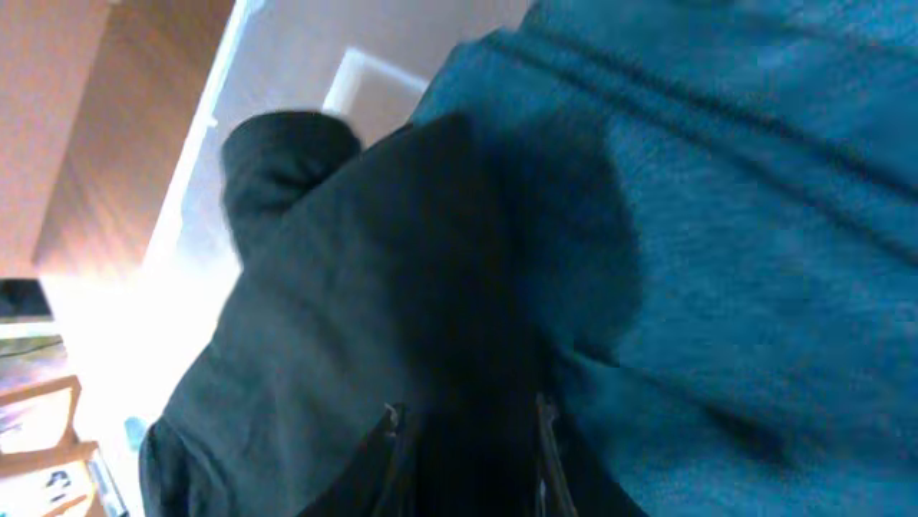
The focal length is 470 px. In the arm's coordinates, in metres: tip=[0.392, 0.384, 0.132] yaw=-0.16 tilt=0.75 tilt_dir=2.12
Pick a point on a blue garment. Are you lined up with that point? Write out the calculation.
Blue garment: pixel (696, 127)
Where the gripper would land if lowered vertically: (460, 425)
Error right in the image ≈ 0.045 m
Error up in the image ≈ 0.068 m
Image right, in the arm's axes = (cos(yaw), sin(yaw)) = (cos(-0.16), sin(-0.16)) = (0.987, -0.159)
Image up, in the arm's axes = (-sin(yaw), cos(yaw)) = (0.159, 0.987)
Move = error right · image right + error up · image up = 0.045 · (0.987, -0.159) + 0.068 · (0.159, 0.987) = (0.055, 0.060) m
Target = tip + move = (0.392, 0.384) + (0.055, 0.060) = (0.447, 0.444) m
Length of the move = √(0.055² + 0.060²) = 0.081 m
Lined up (within 0.02 m)? 0.081 ≥ 0.02, so no
